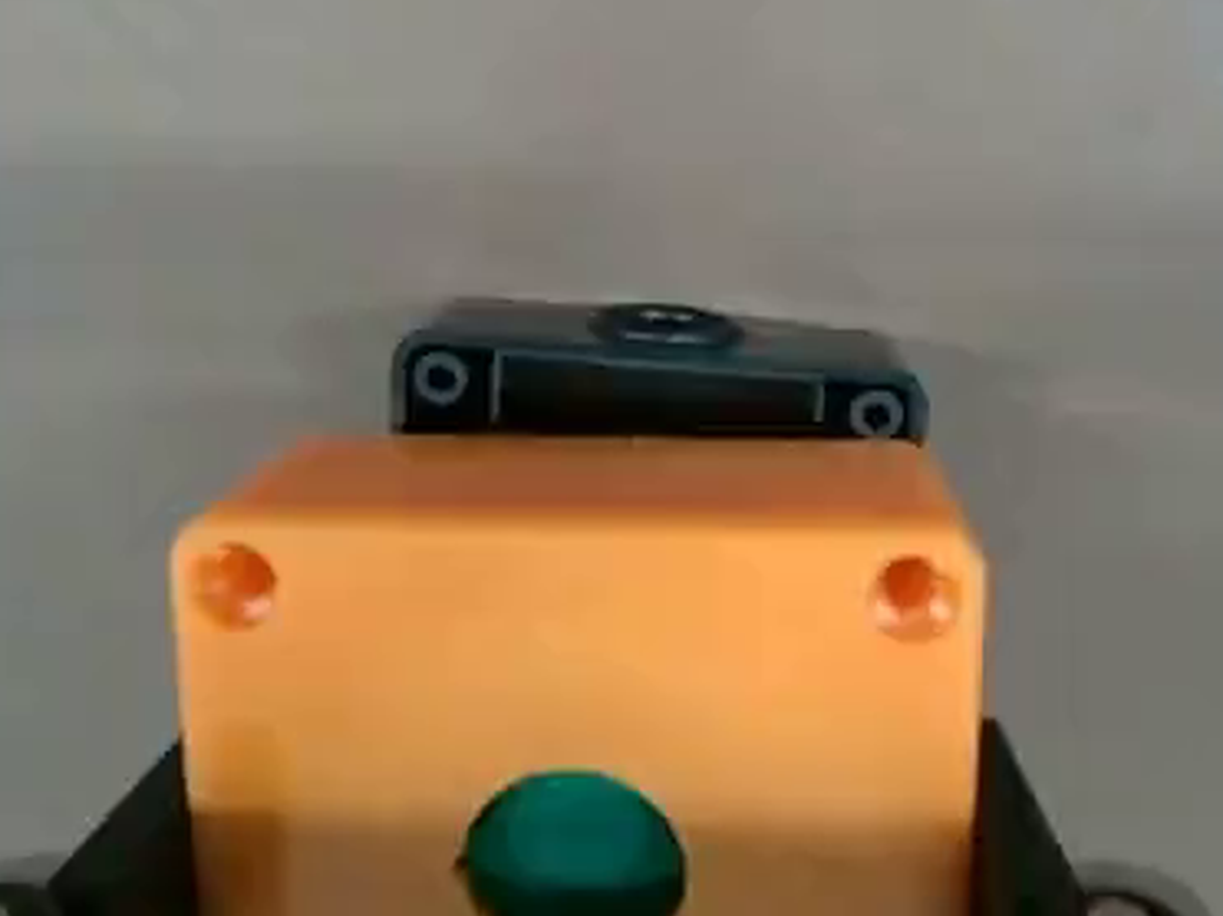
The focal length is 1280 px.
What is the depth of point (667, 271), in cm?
19.3
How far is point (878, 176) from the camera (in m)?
0.190
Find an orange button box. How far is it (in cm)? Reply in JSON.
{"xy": [568, 644], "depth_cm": 12.2}
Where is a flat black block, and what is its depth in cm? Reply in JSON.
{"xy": [664, 373], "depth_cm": 16.5}
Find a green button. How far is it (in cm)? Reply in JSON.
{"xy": [575, 864], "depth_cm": 12.6}
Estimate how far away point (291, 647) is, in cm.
12.2
